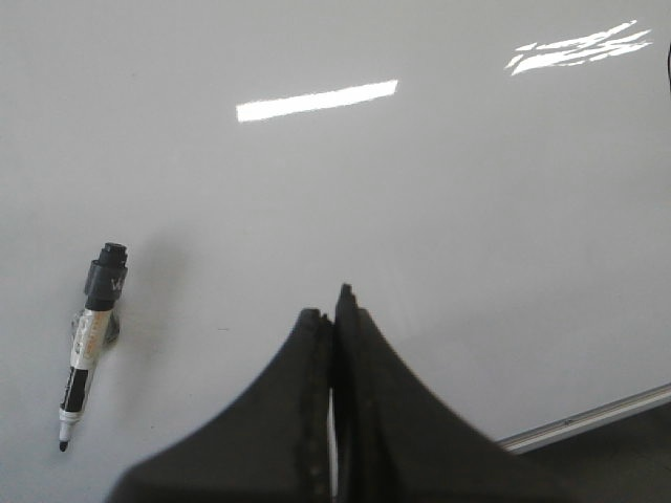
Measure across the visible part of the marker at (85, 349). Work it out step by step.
Real span: about 13.9 cm
Endpoints: (59, 447), (115, 244)
Apparent span = sqrt((115 - 59)^2 + (447 - 244)^2) = 211 px
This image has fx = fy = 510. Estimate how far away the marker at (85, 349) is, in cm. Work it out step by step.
Depth = focal length * real span / apparent span = 510 * 13.9 / 211 = 33.6 cm
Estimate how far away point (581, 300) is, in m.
0.440
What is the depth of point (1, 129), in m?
0.326
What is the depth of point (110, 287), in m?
0.326
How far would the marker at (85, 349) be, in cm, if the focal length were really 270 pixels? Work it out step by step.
Depth = focal length * real span / apparent span = 270 * 13.9 / 211 = 17.8 cm
